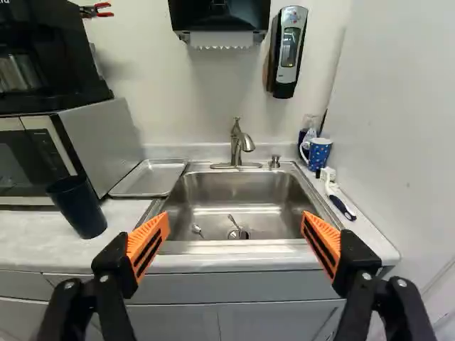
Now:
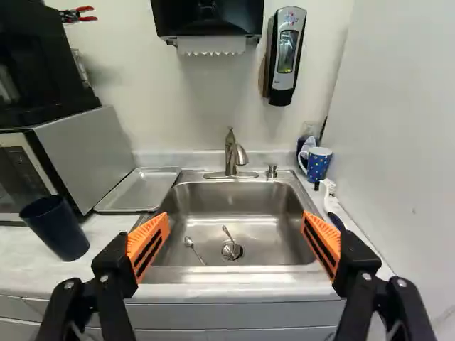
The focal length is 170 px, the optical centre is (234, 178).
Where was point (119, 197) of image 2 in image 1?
[131, 185]
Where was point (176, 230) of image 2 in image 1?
[183, 219]
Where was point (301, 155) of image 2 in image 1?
[302, 146]
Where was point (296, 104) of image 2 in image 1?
[298, 98]
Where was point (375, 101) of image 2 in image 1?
[371, 90]
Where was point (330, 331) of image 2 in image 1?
[334, 305]
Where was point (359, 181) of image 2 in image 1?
[358, 166]
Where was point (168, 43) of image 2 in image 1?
[180, 38]
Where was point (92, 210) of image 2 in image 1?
[107, 195]
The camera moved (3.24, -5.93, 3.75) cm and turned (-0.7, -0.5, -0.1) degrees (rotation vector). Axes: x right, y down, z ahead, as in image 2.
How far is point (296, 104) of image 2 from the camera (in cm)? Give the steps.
Same point in image 1: (298, 98)
Lens distortion: small
With the camera's turn undone = (298, 98) rotated by (0.7, 0.5, 0.1) degrees = (300, 95)
Parallax in y = 95 − 104 = -9 px, too small to triangulate
Depth by eye ≈ 76.0 cm
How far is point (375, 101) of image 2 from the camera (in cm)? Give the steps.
Same point in image 1: (371, 90)
Lens distortion: small
With the camera's turn undone = (371, 90) rotated by (0.7, 0.5, 0.1) degrees = (375, 87)
Parallax in y = 87 − 101 = -14 px
Pixels from centre = 87 − 178 = -91 px
Depth = (focal length × move down − pixels from centre × move ahead) / parallax = (170 × (-5.93) − (-91) × 3.75) / (-14) = (-1008.1 − (-341.25)) / (-14) = -666.85 / (-14) = 47.6 cm
